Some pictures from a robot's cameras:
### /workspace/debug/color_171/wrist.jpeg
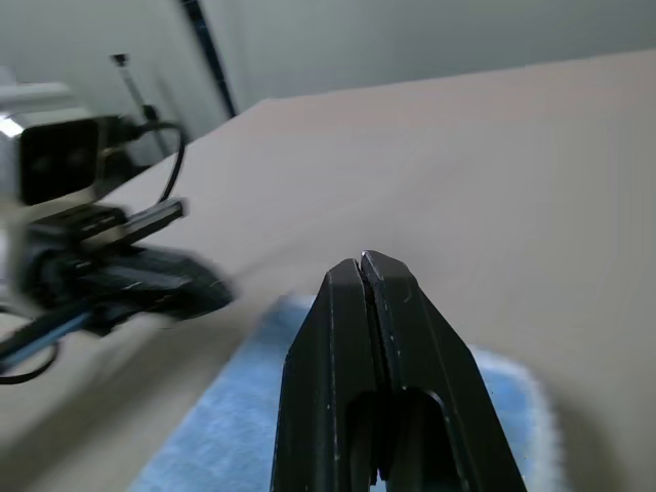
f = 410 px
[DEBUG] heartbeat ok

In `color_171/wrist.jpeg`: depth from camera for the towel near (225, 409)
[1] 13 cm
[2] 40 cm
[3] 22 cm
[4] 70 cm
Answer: [3]
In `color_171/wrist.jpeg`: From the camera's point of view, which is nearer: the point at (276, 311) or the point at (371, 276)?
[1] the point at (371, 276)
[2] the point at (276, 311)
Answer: [1]
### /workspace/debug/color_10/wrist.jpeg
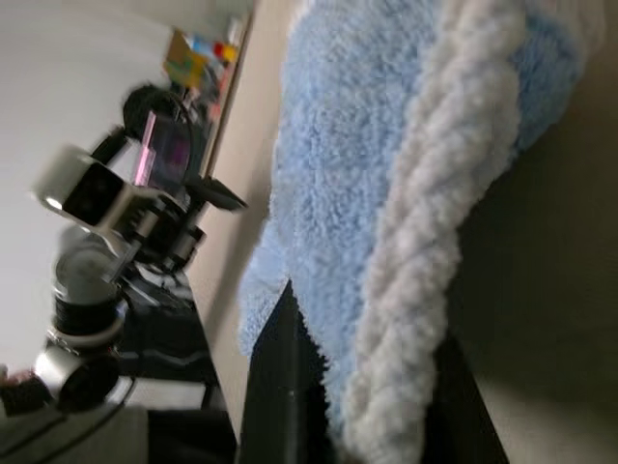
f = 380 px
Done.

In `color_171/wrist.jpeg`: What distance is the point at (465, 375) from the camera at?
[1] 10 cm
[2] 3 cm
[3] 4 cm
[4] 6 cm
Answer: [4]
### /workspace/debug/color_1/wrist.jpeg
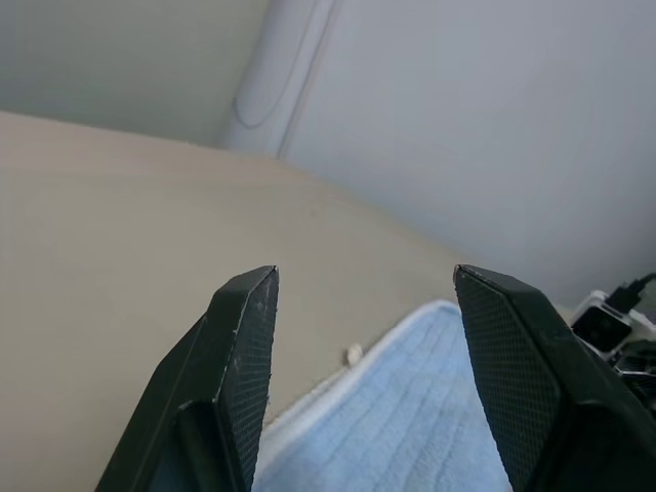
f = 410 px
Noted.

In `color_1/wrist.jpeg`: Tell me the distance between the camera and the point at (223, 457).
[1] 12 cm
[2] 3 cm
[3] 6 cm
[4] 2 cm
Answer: [3]
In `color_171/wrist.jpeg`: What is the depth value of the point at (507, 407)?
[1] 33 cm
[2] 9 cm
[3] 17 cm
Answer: [3]
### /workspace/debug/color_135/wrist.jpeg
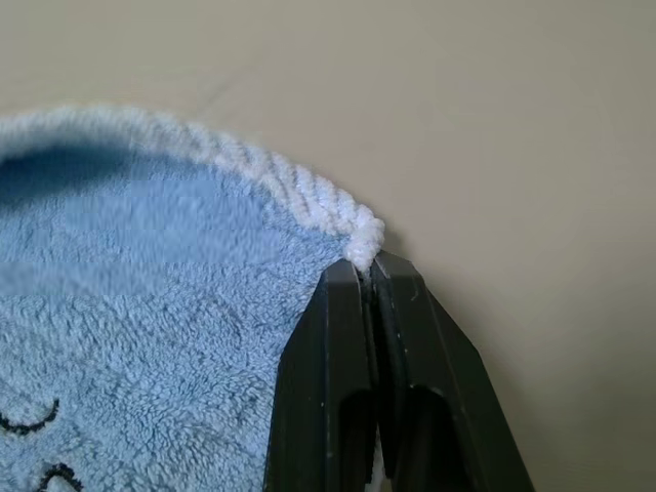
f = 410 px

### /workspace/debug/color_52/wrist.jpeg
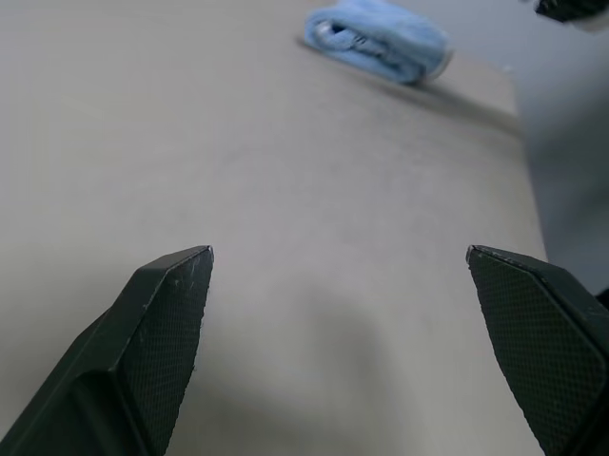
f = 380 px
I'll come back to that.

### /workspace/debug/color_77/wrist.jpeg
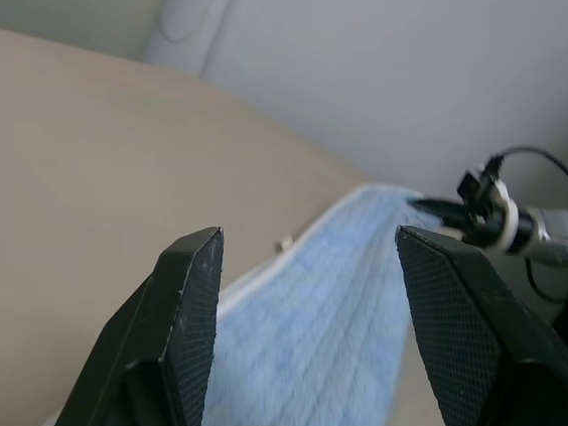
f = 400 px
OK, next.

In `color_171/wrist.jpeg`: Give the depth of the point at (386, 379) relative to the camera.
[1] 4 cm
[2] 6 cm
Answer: [2]
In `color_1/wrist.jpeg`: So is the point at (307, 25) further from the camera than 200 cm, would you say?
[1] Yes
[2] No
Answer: [2]
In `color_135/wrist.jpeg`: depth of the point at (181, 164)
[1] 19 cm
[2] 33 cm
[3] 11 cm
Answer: [3]
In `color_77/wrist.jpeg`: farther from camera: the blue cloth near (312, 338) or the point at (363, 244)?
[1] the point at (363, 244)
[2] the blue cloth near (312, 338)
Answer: [1]
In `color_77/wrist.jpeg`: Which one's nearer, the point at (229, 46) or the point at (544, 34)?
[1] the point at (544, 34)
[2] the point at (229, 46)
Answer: [1]
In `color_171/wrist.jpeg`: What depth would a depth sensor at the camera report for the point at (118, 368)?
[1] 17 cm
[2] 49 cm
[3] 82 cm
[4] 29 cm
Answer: [4]
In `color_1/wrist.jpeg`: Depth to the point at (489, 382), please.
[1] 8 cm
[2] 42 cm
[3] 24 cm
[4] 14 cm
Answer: [1]
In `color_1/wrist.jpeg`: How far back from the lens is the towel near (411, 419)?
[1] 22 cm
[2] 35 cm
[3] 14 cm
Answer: [1]
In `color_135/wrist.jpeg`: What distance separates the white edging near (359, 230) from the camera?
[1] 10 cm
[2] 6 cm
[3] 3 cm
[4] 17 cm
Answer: [1]
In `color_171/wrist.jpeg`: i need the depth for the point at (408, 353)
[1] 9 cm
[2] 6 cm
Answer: [2]
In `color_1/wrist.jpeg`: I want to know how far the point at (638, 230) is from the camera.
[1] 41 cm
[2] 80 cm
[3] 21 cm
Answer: [2]
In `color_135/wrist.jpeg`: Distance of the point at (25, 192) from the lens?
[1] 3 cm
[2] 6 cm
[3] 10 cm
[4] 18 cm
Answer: [3]
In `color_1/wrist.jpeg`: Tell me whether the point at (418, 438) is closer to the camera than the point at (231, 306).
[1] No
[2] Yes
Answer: [1]
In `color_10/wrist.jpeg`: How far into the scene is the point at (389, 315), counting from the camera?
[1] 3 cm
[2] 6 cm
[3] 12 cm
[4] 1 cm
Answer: [2]
